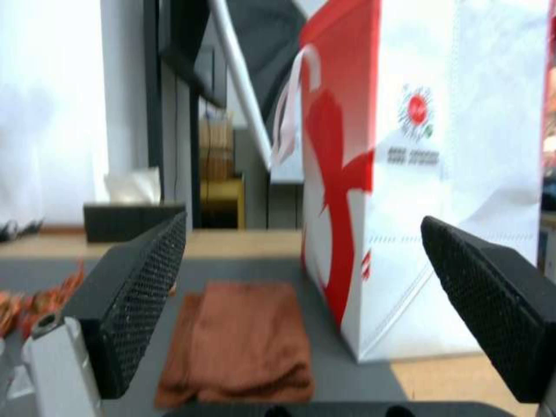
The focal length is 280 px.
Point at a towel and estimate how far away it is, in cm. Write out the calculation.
Pixel: (242, 341)
Endpoints: (169, 346), (308, 338)
Span in pixels = √((308 − 169)² + (346 − 338)²) = 139 px
True span ≈ 15.8 cm
Depth = focal length × true span / span in pixels = 280 × 15.8 / 139 = 31.8 cm
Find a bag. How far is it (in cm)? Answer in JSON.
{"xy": [428, 173], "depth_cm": 30.4}
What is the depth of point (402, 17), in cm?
27.4
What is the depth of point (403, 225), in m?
0.306
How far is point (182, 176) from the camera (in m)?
1.332
